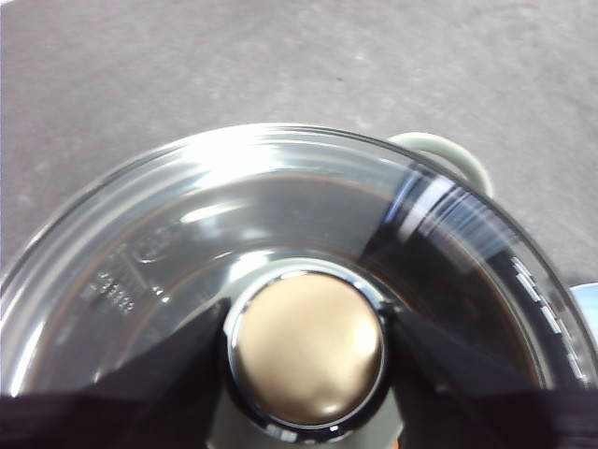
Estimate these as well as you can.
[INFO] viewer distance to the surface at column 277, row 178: 186 millimeters
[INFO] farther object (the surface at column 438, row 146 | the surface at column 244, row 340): the surface at column 438, row 146
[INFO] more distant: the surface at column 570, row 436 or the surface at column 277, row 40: the surface at column 277, row 40
